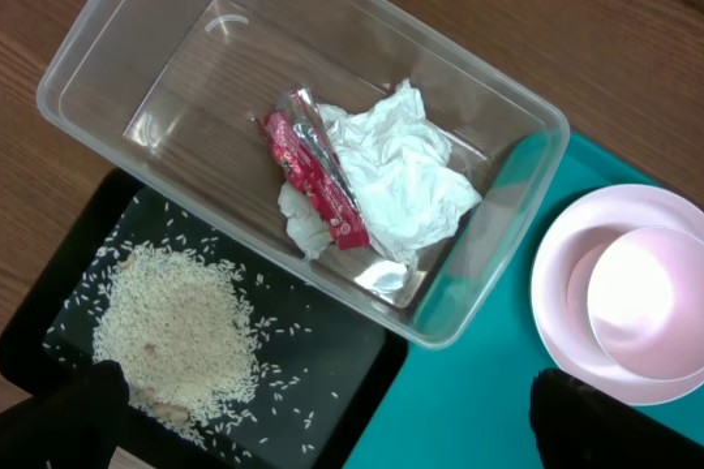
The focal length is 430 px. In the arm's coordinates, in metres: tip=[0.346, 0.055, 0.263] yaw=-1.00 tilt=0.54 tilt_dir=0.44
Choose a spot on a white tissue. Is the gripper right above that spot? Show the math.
White tissue: pixel (415, 196)
Going straight down, the gripper lands at: (306, 299)
Gap right in the image ≈ 0.087 m
Gap up in the image ≈ 0.087 m
Image right, in the arm's axes = (cos(yaw), sin(yaw)) = (cos(-1.00), sin(-1.00)) = (0.540, -0.841)
Image up, in the arm's axes = (-sin(yaw), cos(yaw)) = (0.841, 0.540)
Move = gap right × image right + gap up × image up = 0.087 × (0.540, -0.841) + 0.087 × (0.841, 0.540) = (0.120, -0.026) m
Goal = tip + move = (0.346, 0.055) + (0.120, -0.026) = (0.466, 0.029) m
Distance to move = √(0.120² + (-0.026)²) = 0.123 m
Lined up (within 0.02 m)? 0.123 ≥ 0.02, so no
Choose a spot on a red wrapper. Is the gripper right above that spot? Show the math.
Red wrapper: pixel (291, 125)
Going straight down, the gripper lands at: (306, 299)
Gap right in the image ≈ -0.015 m
Gap up in the image ≈ 0.134 m
Image right, in the arm's axes = (cos(yaw), sin(yaw)) = (cos(-1.00), sin(-1.00)) = (0.540, -0.841)
Image up, in the arm's axes = (-sin(yaw), cos(yaw)) = (0.841, 0.540)
Move = gap right × image right + gap up × image up = -0.015 × (0.540, -0.841) + 0.134 × (0.841, 0.540) = (0.105, 0.085) m
Goal = tip + move = (0.346, 0.055) + (0.105, 0.085) = (0.451, 0.140) m
Distance to move = √(0.105² + 0.085²) = 0.135 m
Lined up (within 0.02 m)? 0.135 ≥ 0.02, so no
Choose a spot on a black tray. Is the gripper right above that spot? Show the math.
Black tray: pixel (351, 353)
Going straight down, the gripper lands at: (306, 299)
Gap right in the image ≈ 0.038 m
Gap up in the image ≈ -0.046 m
Image right, in the arm's axes = (cos(yaw), sin(yaw)) = (cos(-1.00), sin(-1.00)) = (0.540, -0.841)
Image up, in the arm's axes = (-sin(yaw), cos(yaw)) = (0.841, 0.540)
Move = gap right × image right + gap up × image up = 0.038 × (0.540, -0.841) + (-0.046) × (0.841, 0.540) = (-0.018, -0.057) m
Goal = tip + move = (0.346, 0.055) + (-0.018, -0.057) = (0.328, -0.002) m
Distance to move = √((-0.018)² + (-0.057)²) = 0.060 m
Lined up (within 0.02 m)? 0.060 ≥ 0.02, so no
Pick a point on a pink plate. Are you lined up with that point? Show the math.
Pink plate: pixel (621, 209)
Going straight down, the gripper lands at: (306, 299)
Gap right in the image ≈ 0.277 m
Gap up in the image ≈ 0.081 m
Image right, in the arm's axes = (cos(yaw), sin(yaw)) = (cos(-1.00), sin(-1.00)) = (0.540, -0.841)
Image up, in the arm's axes = (-sin(yaw), cos(yaw)) = (0.841, 0.540)
Move = gap right × image right + gap up × image up = 0.277 × (0.540, -0.841) + 0.081 × (0.841, 0.540) = (0.218, -0.189) m
Goal = tip + move = (0.346, 0.055) + (0.218, -0.189) = (0.564, -0.134) m
Distance to move = √(0.218² + (-0.189)²) = 0.289 m
Lined up (within 0.02 m)? 0.289 ≥ 0.02, so no
